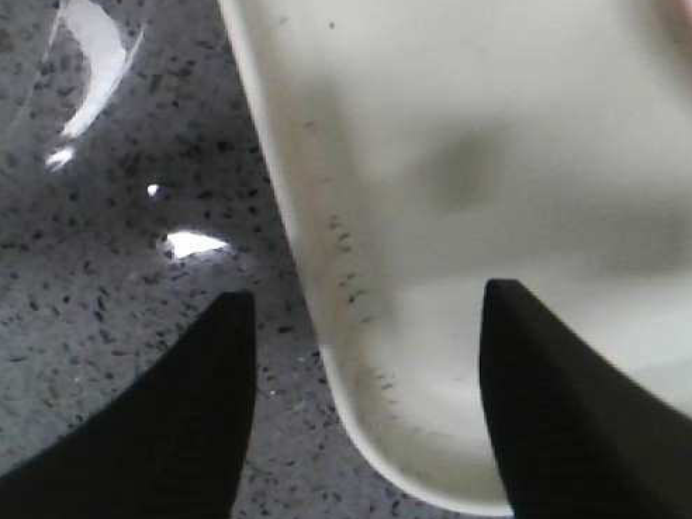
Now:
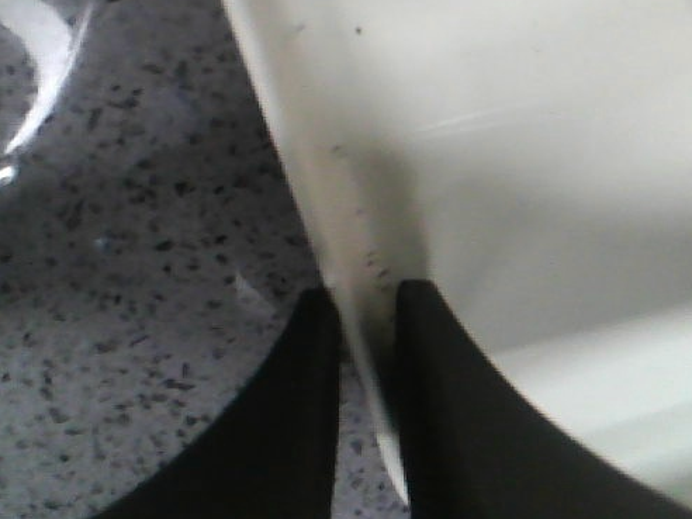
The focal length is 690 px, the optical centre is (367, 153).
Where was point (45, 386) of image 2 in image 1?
[98, 310]
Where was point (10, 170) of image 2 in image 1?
[84, 123]
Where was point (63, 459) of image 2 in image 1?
[109, 377]
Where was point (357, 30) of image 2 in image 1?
moved
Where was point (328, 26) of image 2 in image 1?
moved
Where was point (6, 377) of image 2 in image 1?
[67, 299]
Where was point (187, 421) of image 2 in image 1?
hidden
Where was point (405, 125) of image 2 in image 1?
moved
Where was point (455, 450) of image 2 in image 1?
on the gripper
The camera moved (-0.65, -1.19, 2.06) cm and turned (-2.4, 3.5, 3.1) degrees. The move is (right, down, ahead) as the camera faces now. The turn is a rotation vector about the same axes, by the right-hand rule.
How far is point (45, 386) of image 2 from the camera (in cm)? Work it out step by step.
Match in image 1: (98, 310)
Lens distortion: small
Without the rotation = (98, 310) rotated by (2.4, -3.5, -3.1) degrees = (59, 299)
Shift in y = 299 - 386 = -87 px
Pixels from centre = 299 - 153 = 146 px
Depth = (focal length * move down - pixels from centre * move ahead) / shift = (690 * (-1.19) - 146 * 2.06) / (-87) = (-821.1 - 300.76) / (-87) = -1121.86 / (-87) = 12.9 cm
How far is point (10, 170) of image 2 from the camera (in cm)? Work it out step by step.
Match in image 1: (84, 123)
Lens distortion: small
Without the rotation = (84, 123) rotated by (2.4, -3.5, -3.1) degrees = (31, 110)
Shift in y = 110 - 170 = -60 px
Pixels from centre = 110 - 153 = -43 px
Depth = (focal length * move down - pixels from centre * move ahead) / shift = (690 * (-1.19) - (-43) * 2.06) / (-60) = (-821.1 - (-88.58)) / (-60) = -732.52 / (-60) = 12.2 cm
